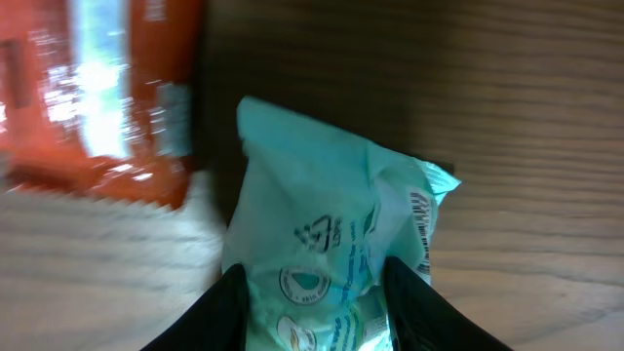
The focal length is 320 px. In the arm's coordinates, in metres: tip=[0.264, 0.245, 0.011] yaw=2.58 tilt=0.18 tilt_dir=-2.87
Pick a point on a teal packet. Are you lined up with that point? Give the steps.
Teal packet: pixel (341, 199)
Spot straight below the gripper: (308, 290)
Error right in the picture ≈ 0.008 m
Error up in the picture ≈ 0.030 m
Picture right, in the arm's axes = (cos(yaw), sin(yaw)) = (cos(2.58), sin(2.58)) = (-0.846, 0.533)
Picture up, in the arm's axes = (-sin(yaw), cos(yaw)) = (-0.533, -0.846)
Move = error right × picture right + error up × picture up = 0.008 × (-0.846, 0.533) + 0.030 × (-0.533, -0.846) = (-0.023, -0.021) m
New position = tip + move = (0.264, 0.245) + (-0.023, -0.021) = (0.241, 0.224) m
Length of the move = √((-0.023)² + (-0.021)²) = 0.031 m
Lined up (within 0.02 m)? 0.031 ≥ 0.02, so no
